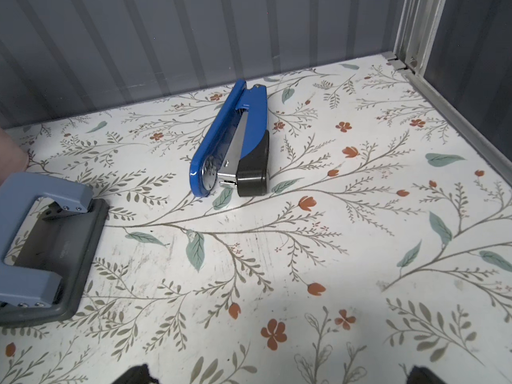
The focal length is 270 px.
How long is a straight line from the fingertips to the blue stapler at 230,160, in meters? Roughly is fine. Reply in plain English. The separation between the fingertips and the blue stapler at 230,160 measures 0.18 m.
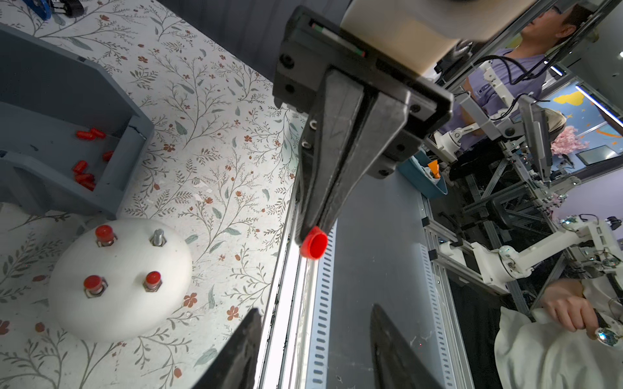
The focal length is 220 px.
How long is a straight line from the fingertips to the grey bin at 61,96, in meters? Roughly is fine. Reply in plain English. The separation between the fingertips and the grey bin measures 0.42 m.
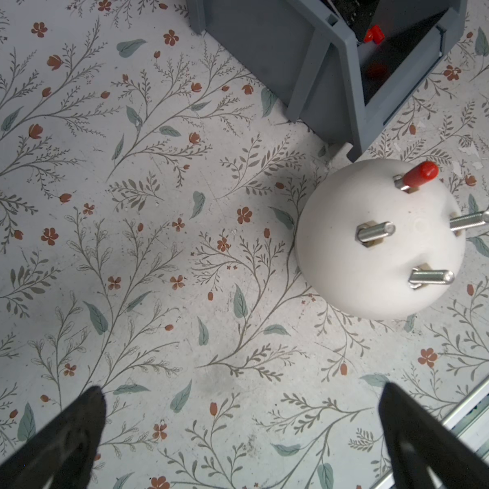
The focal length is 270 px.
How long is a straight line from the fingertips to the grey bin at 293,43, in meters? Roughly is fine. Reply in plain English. The separation between the fingertips and the grey bin measures 0.24 m.
